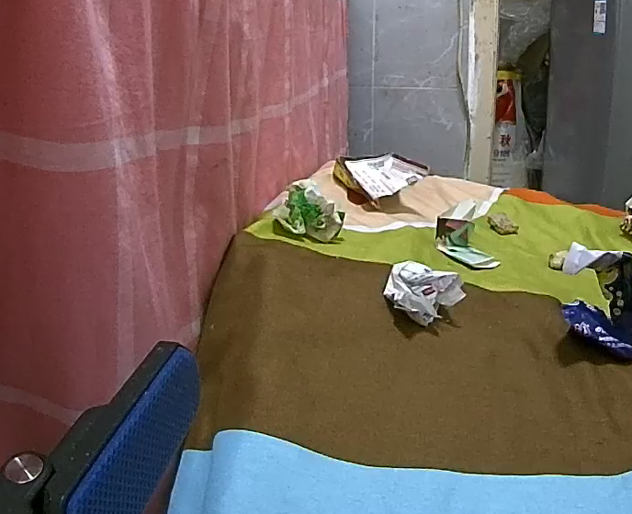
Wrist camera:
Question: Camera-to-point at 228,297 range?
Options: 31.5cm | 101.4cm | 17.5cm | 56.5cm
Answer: 31.5cm

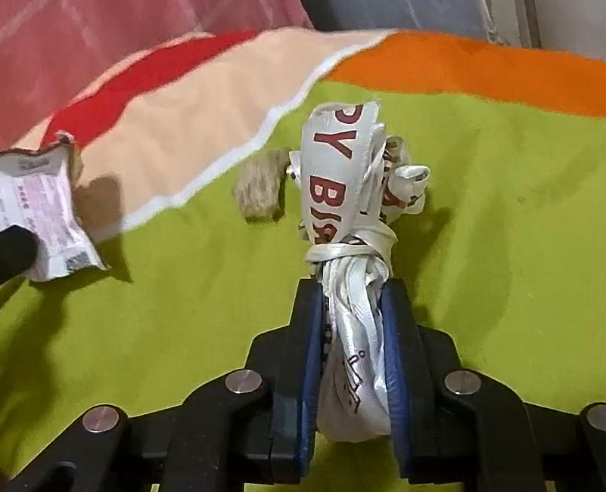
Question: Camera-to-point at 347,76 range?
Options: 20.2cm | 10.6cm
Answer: 20.2cm

